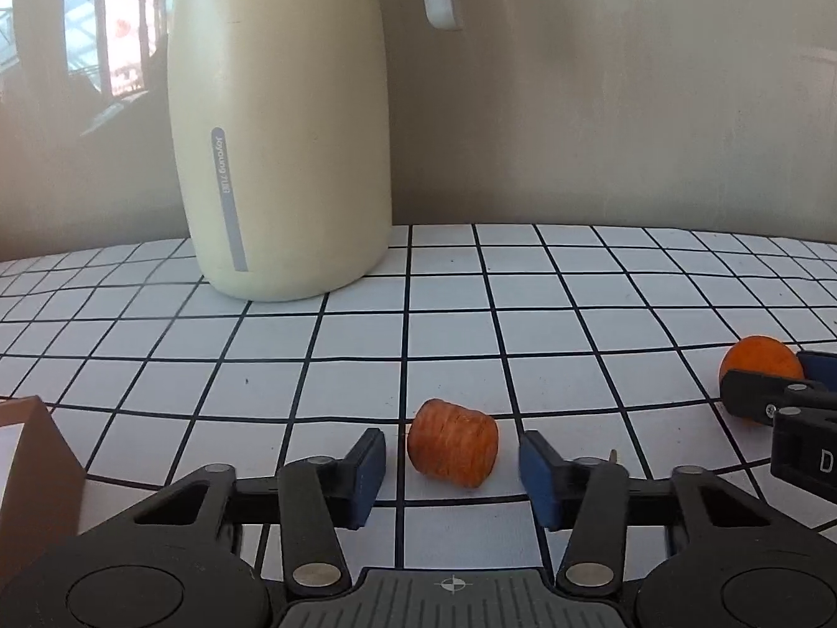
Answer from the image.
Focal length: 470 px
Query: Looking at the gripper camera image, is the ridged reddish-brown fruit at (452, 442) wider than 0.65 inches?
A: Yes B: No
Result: A
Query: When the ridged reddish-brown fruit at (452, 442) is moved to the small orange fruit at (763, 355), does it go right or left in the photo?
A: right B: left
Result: A
